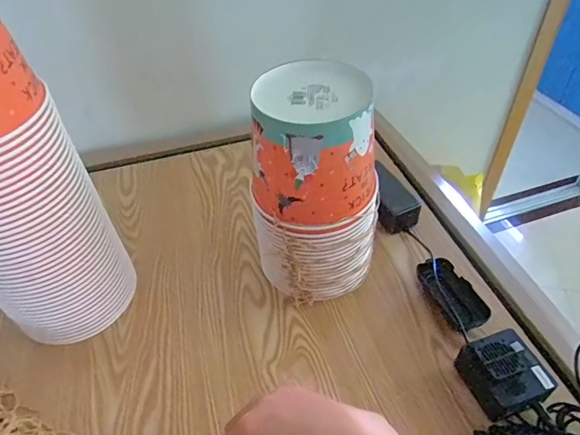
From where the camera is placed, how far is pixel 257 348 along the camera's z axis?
0.54 metres

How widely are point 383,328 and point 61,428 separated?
401 millimetres

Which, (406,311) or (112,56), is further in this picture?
(112,56)

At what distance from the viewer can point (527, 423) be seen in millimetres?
448

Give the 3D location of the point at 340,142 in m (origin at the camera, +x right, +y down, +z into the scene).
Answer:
(0.051, -0.075, 0.420)

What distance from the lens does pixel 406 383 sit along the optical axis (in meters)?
0.50

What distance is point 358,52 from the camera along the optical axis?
1207 millimetres

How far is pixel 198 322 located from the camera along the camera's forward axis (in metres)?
0.57

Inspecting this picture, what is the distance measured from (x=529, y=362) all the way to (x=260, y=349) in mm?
311

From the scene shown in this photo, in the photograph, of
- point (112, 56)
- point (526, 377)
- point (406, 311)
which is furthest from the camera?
point (112, 56)

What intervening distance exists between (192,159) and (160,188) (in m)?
0.09

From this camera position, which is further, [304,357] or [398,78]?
[398,78]

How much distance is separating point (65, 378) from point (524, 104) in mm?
1355

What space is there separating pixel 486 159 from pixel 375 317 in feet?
3.16

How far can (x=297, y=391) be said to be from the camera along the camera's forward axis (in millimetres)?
317

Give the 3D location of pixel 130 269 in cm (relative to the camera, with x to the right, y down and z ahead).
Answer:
(-23.2, 7.6, 61.2)

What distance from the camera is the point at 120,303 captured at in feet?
1.89

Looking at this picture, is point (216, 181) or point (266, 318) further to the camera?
point (216, 181)

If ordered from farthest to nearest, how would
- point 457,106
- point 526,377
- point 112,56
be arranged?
point 457,106
point 112,56
point 526,377

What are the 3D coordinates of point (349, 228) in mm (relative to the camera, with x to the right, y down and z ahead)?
(71, 13, 499)

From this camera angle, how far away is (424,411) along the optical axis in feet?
1.57

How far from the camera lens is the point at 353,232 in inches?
20.09

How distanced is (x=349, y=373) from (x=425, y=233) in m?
0.25
